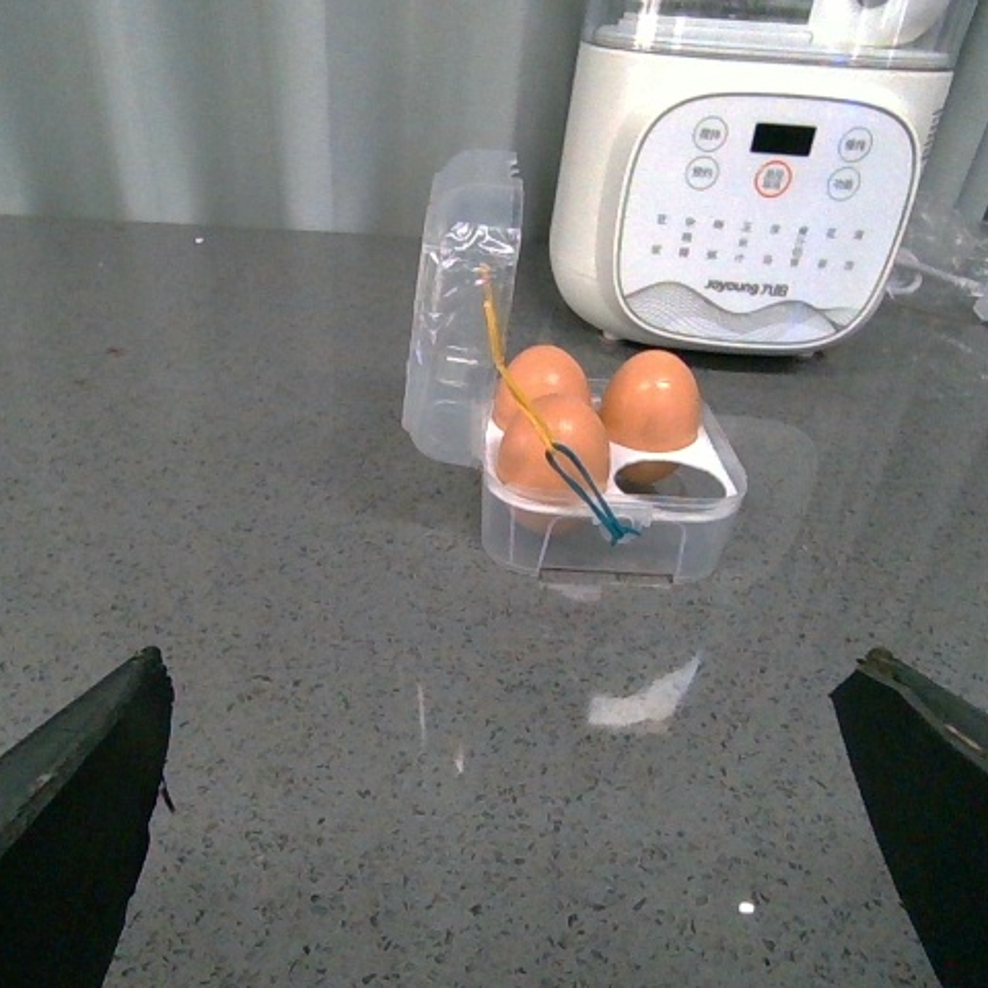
Query: Is the egg at pixel 544,369 within a radius of 0.48 metres around the gripper fingertips?
Result: Yes
